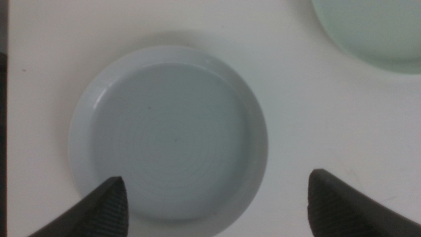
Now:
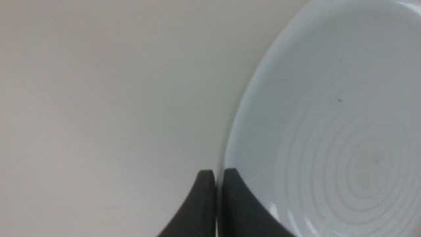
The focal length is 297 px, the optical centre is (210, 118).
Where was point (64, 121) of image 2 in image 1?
[45, 139]
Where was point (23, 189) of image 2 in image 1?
[19, 181]
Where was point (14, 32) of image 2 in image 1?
[21, 89]
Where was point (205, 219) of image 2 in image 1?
on the gripper
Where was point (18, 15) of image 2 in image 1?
[24, 80]
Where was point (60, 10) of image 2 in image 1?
[46, 76]
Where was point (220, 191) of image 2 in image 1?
on the gripper
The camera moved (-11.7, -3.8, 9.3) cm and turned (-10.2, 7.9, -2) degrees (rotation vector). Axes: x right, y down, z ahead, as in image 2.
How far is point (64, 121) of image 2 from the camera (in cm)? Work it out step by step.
In image 1: (45, 139)
Lens distortion: small
Without the rotation = (45, 139) rotated by (10.2, -7.9, 2) degrees = (-14, 78)
Shift in x = -14 - 64 = -78 px
Pixels from centre = -14 - 210 = -224 px
Depth = (focal length × move right - pixels from centre × move ahead) / shift = (297 × (-11.7) - (-224) × 9.3) / (-78) = (-3474.9 - (-2083.2)) / (-78) = -1391.7 / (-78) = 17.8 cm
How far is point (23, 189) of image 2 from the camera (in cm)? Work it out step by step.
In image 1: (19, 181)
Lens distortion: small
Without the rotation = (19, 181) rotated by (10.2, -7.9, 2) degrees = (-41, 123)
Shift in y = 123 - 189 = -66 px
Pixels from centre = 123 - 118 = 5 px
Depth = (focal length × move down - pixels from centre × move ahead) / shift = (297 × (-3.8) - 5 × 9.3) / (-66) = (-1128.6 - 46.5) / (-66) = -1175.1 / (-66) = 17.8 cm
